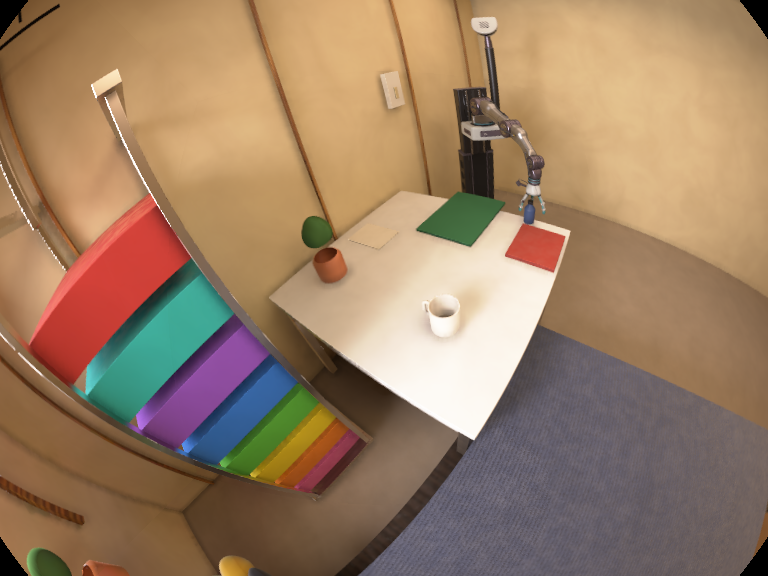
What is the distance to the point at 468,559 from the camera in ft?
1.72

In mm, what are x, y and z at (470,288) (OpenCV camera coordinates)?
(323, 2, 997)

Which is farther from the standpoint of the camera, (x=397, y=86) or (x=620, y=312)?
(x=620, y=312)

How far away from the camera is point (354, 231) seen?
4.777 ft

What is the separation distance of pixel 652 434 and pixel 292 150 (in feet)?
6.24

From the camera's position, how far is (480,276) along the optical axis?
1028 mm

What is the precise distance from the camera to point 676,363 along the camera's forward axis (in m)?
1.03

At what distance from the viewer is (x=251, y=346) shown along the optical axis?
62.9 centimetres

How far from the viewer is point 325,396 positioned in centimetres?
158.6

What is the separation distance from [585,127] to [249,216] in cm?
275.1

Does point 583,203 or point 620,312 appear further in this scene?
point 583,203

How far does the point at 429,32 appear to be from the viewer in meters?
1.33

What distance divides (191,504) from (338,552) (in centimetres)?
107.8

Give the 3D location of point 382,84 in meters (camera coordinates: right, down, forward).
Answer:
(-0.009, -1.158, 1.273)

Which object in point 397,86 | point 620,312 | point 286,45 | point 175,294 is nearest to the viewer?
point 175,294

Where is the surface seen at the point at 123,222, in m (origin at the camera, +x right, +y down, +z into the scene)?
(-0.620, -0.156, 0.434)

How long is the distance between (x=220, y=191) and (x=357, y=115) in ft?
2.65

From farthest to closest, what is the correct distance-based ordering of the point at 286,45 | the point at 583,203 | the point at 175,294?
the point at 583,203, the point at 286,45, the point at 175,294

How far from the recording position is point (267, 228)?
112.9 cm

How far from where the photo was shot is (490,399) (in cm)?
69.2

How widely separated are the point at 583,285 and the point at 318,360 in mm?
1975

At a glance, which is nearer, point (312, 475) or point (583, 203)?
point (312, 475)

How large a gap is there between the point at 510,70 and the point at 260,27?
2.27 meters
